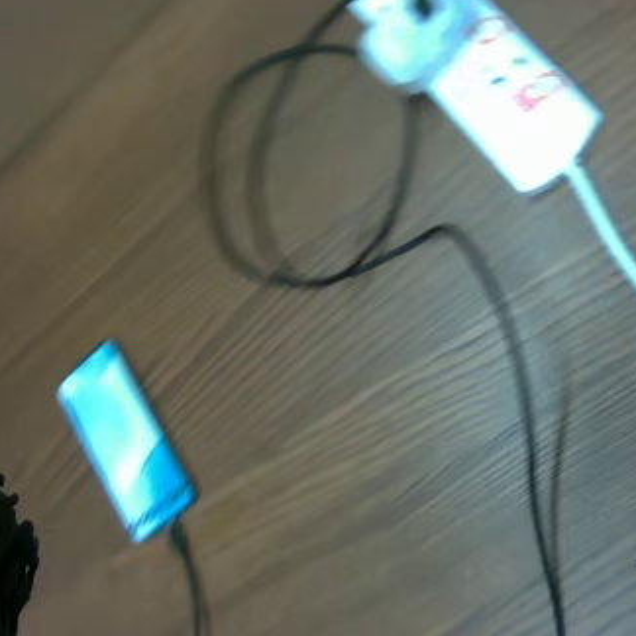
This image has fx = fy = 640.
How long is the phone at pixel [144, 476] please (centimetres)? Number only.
15.6

